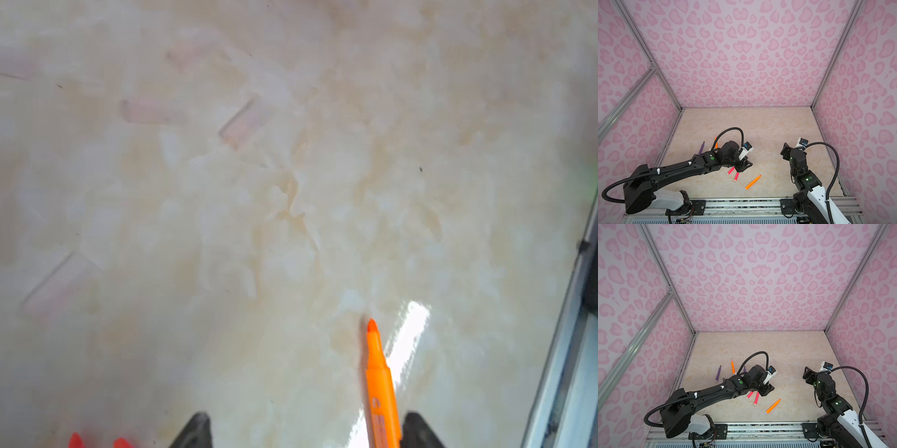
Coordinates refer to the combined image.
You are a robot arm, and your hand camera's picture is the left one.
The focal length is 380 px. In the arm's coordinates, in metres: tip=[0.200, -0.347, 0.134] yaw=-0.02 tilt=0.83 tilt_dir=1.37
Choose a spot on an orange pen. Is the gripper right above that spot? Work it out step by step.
Orange pen: pixel (382, 436)
Where the gripper would land: (256, 399)
Error right in the image ≈ 0.073 m
Error up in the image ≈ -0.021 m
Image right, in the arm's axes = (cos(yaw), sin(yaw)) = (cos(-0.02), sin(-0.02)) = (1.000, -0.020)
Image up, in the arm's axes = (-sin(yaw), cos(yaw)) = (0.020, 1.000)
Move = error right × image right + error up × image up = 0.073 × (1.000, -0.020) + (-0.021) × (0.020, 1.000) = (0.073, -0.022) m
New position = tip + move = (0.200, -0.347) + (0.073, -0.022) = (0.273, -0.369) m
Distance to move = √(0.073² + (-0.022)²) = 0.076 m
Lined up (within 0.02 m)? 0.076 ≥ 0.02, so no
